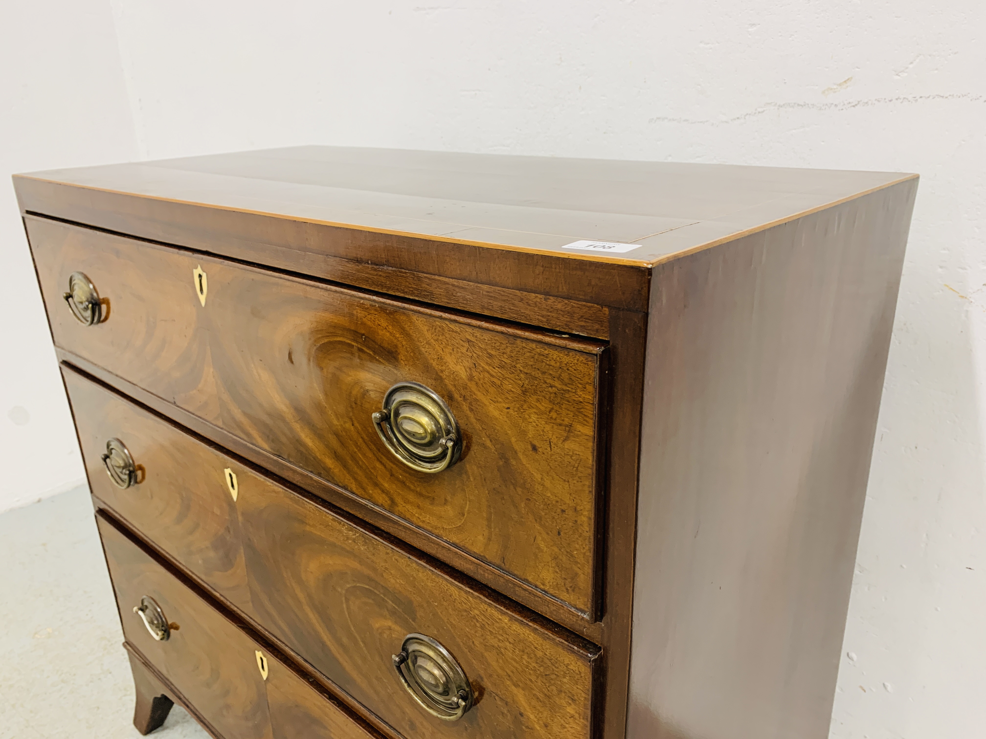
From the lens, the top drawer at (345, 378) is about 0.856 m away.
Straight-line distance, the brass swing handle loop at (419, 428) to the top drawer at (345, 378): 0.096 m.
